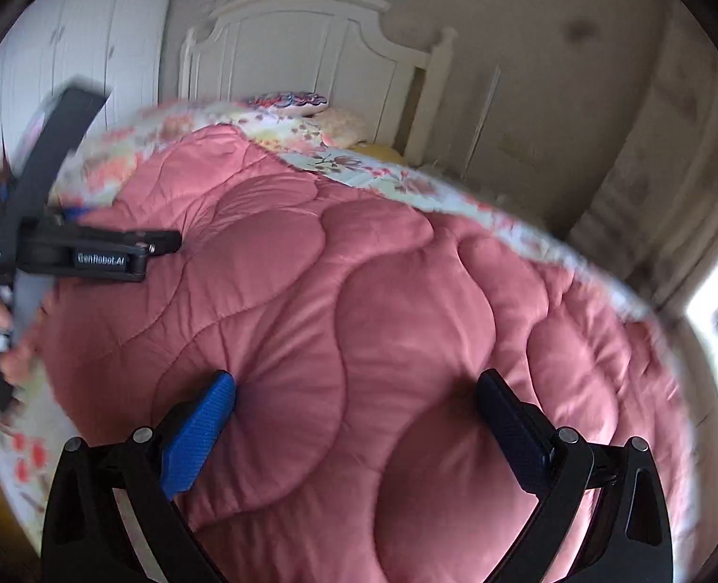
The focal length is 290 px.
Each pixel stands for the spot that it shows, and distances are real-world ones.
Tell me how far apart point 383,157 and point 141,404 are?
3.218 feet

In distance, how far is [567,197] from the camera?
851 millimetres

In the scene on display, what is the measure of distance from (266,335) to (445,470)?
0.302 ft

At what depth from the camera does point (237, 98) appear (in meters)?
1.154

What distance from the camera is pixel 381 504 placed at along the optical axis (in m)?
0.081

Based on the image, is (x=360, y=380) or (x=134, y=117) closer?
(x=360, y=380)

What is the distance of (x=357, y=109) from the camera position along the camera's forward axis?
3.252 ft

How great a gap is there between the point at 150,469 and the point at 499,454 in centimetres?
11.5

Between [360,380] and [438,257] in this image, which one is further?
[438,257]

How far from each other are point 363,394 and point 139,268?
13.8cm

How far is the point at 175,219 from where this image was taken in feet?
0.645

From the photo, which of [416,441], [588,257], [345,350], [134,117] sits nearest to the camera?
[416,441]

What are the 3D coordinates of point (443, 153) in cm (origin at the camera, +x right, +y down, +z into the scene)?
(31.7, -52.0, 98.3)

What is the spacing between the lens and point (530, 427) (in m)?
0.071

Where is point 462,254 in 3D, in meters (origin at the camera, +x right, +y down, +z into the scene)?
(0.069, -0.025, 0.187)

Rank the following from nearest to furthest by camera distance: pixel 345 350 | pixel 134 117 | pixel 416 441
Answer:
pixel 416 441, pixel 345 350, pixel 134 117

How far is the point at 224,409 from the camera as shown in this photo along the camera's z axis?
9.5cm

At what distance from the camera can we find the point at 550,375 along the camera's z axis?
0.133 m

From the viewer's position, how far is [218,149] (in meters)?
0.234

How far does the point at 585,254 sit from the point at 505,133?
20.17 inches

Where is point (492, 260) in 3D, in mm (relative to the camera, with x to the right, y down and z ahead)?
(93, -22, 189)

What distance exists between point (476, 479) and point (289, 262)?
0.134m

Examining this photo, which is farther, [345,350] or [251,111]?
[251,111]
